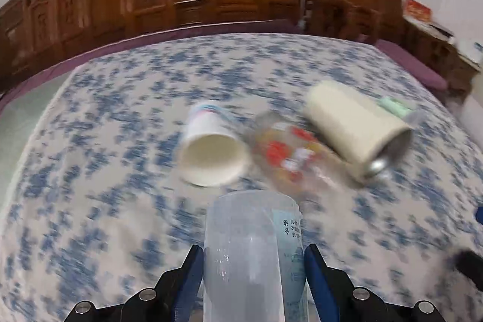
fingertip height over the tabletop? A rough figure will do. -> 8 cm
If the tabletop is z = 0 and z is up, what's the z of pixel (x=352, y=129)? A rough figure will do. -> 6 cm
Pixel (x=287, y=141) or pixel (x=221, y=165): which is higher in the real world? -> pixel (x=287, y=141)
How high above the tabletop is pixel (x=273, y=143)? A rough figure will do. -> 5 cm
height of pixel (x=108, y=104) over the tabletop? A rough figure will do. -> 0 cm
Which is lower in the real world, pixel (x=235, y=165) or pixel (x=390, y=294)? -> pixel (x=390, y=294)
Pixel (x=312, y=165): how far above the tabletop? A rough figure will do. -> 6 cm
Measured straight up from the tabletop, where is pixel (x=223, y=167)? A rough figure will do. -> 2 cm
